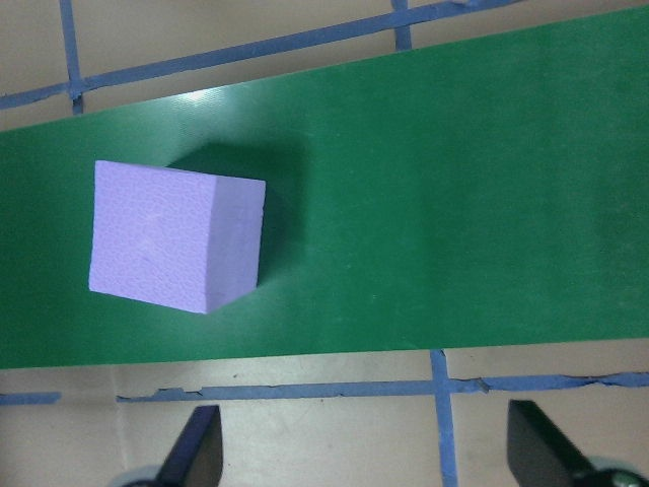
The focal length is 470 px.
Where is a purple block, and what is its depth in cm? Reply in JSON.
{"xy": [176, 235], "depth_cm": 20.3}
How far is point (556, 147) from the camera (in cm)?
22.4
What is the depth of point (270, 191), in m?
0.26
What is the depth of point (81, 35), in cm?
34.5
